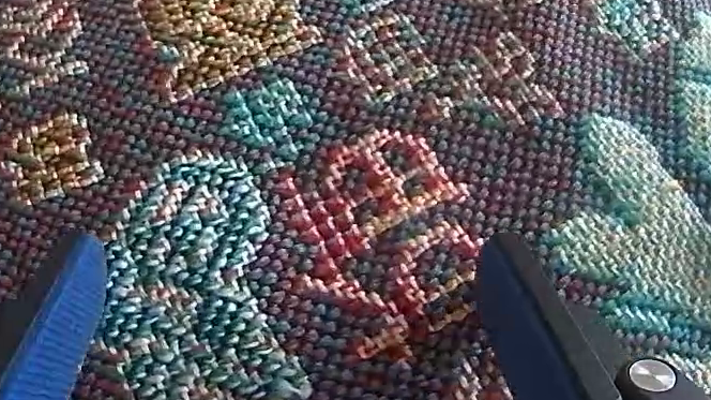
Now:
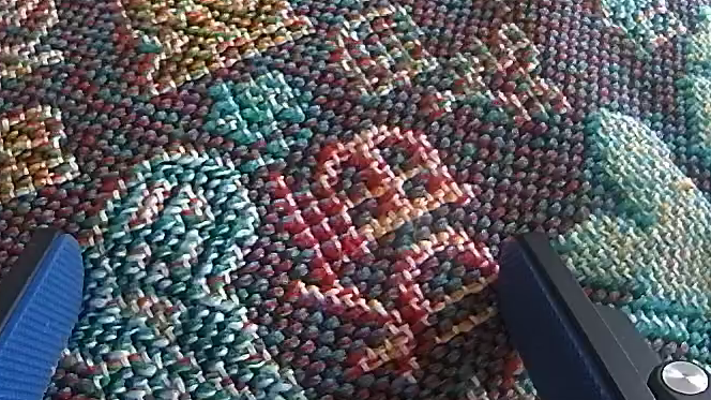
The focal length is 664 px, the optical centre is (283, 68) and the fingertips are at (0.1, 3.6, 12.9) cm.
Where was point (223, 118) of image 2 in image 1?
[237, 124]
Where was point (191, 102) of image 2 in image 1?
[207, 109]
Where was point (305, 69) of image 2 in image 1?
[314, 77]
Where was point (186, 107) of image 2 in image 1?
[203, 114]
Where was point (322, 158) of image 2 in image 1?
[328, 161]
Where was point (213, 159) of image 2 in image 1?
[228, 161]
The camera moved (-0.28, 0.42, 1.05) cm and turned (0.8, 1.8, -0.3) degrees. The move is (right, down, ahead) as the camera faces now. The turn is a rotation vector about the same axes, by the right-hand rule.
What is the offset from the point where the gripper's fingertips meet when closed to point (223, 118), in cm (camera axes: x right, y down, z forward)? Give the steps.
Match in image 1: (237, 124)
Lens distortion: small
Corrected for the turn = (237, 124) rotated by (-0.8, -1.8, 0.3) degrees = (216, 133)
Parallax in y = 133 - 118 = 15 px
Pixels from centre = 133 - 68 = 65 px
Depth = (focal length * move down - pixels from centre * move ahead) / parallax = (664 * 0.42 - 65 * 1.05) / 15 = (278.88 - 68.25) / 15 = 210.63 / 15 = 14.0 cm
Right of the camera = (x - centre x) * depth / focal length = (223 - 283) * 14.0 / 664 = -1.3 cm
Down from the camera = (y - centre y) * depth / focal length = (118 - 68) * 14.0 / 664 = 1.1 cm
Offset = (right, down, depth) - fingertips = (-1.3, 1.1, 14.0) - (0.1, 3.6, 12.9) = (-1.4, -2.5, 1.1) cm
Between the fingers? no
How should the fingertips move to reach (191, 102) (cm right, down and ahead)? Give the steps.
Match in image 1: (207, 109)
Lens distortion: small
Corrected for the turn = (207, 109) rotated by (-0.8, -1.8, 0.3) degrees = (185, 118)
Parallax in y = 118 - 102 = 16 px
Pixels from centre = 118 - 68 = 50 px
Depth = (focal length * move down - pixels from centre * move ahead) / parallax = (664 * 0.42 - 50 * 1.05) / 16 = (278.88 - 52.5) / 16 = 226.38 / 16 = 14.1 cm
Right of the camera = (x - centre x) * depth / focal length = (191 - 283) * 14.1 / 664 = -2.0 cm
Down from the camera = (y - centre y) * depth / focal length = (102 - 68) * 14.1 / 664 = 0.7 cm
Offset = (right, down, depth) - fingertips = (-2.0, 0.7, 14.1) - (0.1, 3.6, 12.9) = (-2.1, -2.9, 1.2) cm
Between the fingers? no
